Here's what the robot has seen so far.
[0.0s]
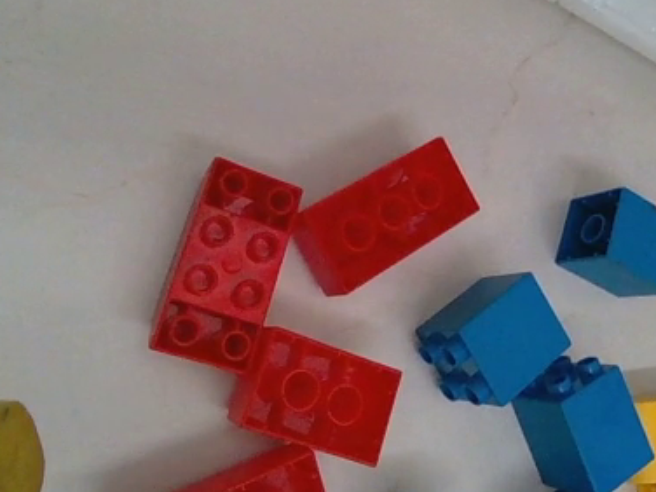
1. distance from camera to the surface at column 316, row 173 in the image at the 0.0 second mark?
10.1 inches
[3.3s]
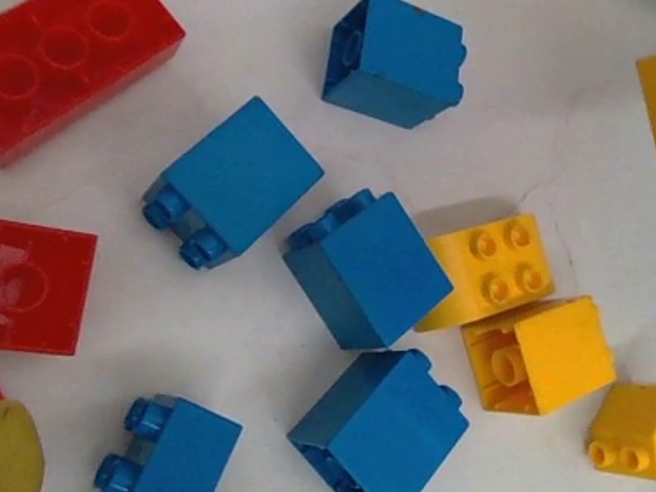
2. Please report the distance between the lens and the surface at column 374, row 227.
8.4 inches
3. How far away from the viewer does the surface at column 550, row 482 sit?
10.4 inches
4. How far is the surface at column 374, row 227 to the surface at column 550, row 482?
5.1 inches
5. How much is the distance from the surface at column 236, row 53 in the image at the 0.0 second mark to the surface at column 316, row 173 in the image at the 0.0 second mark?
2.1 inches
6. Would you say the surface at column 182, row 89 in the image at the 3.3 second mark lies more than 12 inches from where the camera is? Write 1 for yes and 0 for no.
0
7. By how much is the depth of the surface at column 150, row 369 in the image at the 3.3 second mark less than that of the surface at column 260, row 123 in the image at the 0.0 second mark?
1.6 inches
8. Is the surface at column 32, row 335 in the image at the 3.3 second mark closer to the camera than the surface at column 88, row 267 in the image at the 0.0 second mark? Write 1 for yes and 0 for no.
1
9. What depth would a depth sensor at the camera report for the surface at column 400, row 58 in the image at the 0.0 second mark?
10.8 inches
